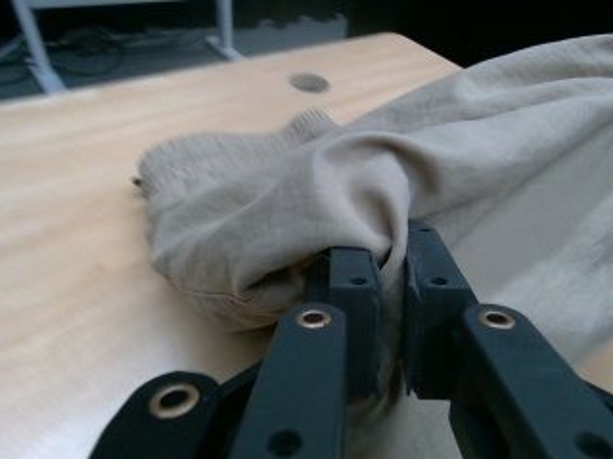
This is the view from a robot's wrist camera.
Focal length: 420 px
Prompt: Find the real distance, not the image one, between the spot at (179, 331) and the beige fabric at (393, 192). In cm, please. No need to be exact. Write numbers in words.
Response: Twenty centimetres.

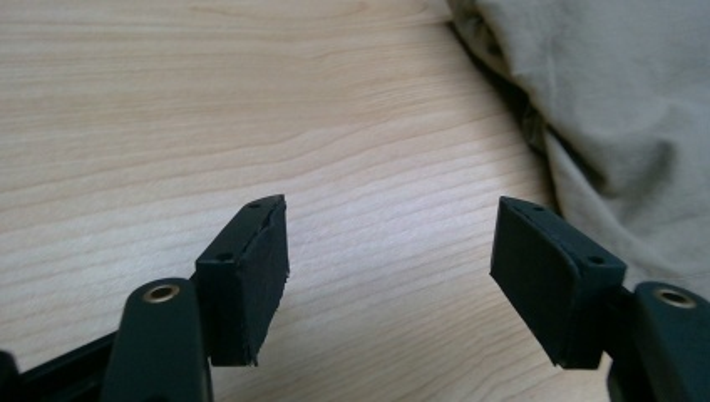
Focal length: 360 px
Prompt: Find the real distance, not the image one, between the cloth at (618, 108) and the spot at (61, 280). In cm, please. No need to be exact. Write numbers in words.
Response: Twenty-two centimetres.

